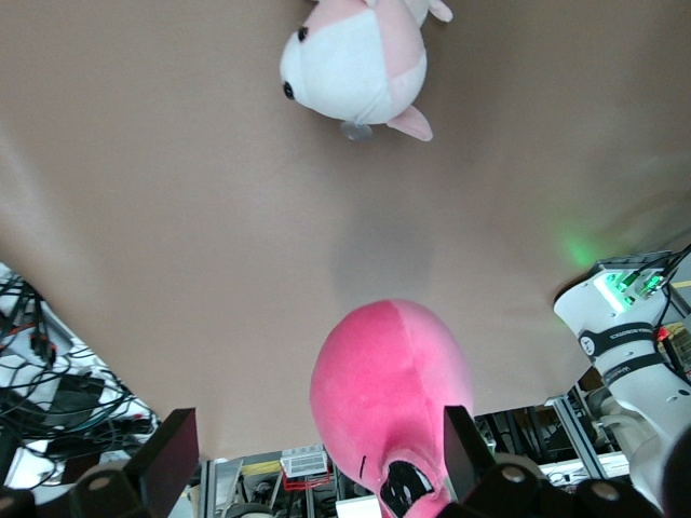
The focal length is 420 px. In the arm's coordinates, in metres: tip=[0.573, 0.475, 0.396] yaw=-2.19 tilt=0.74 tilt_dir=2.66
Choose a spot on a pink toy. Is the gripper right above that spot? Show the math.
Pink toy: pixel (353, 65)
Going straight down, the gripper lands at: (291, 97)
Error right in the picture ≈ 0.046 m
Error up in the picture ≈ 0.030 m
Picture right, in the arm's axes = (cos(yaw), sin(yaw)) = (cos(-2.19), sin(-2.19)) = (-0.580, -0.814)
Picture up, in the arm's axes = (-sin(yaw), cos(yaw)) = (0.814, -0.580)
Move = error right * picture right + error up * picture up = 0.046 * (-0.580, -0.814) + 0.030 * (0.814, -0.580) = (-0.002, -0.055) m
Target = tip + move = (0.573, 0.475) + (-0.002, -0.055) = (0.571, 0.420) m
Distance to move = sqrt((-0.002)^2 + (-0.055)^2) = 0.055 m
Lined up (within 0.02 m)? 0.055 >= 0.02, so no
